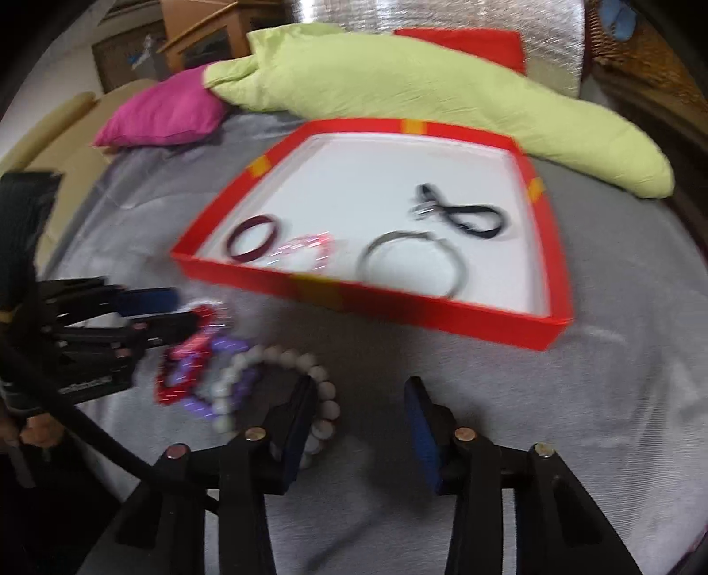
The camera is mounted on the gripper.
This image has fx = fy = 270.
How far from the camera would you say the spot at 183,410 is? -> Looks like 13.4 centimeters.
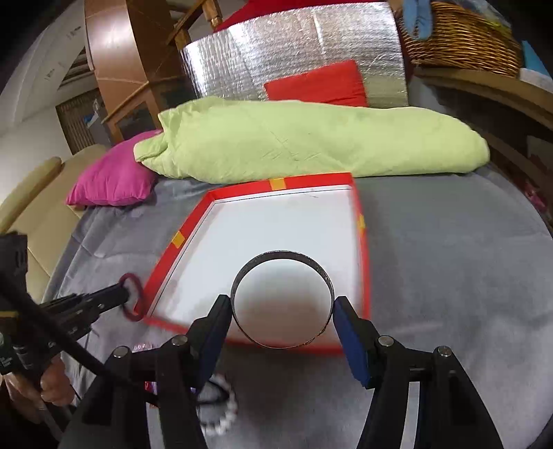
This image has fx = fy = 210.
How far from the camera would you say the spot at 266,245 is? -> Looks like 27.4 centimeters.
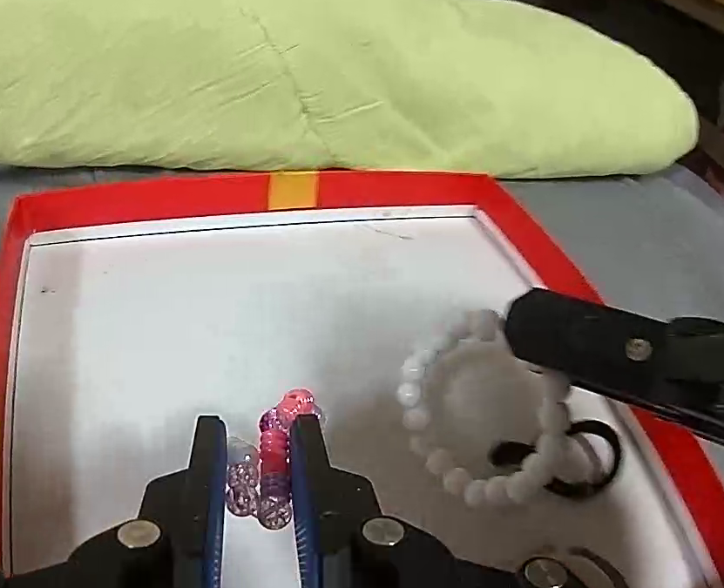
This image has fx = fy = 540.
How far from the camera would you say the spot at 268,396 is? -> Looks like 19.8 centimeters.
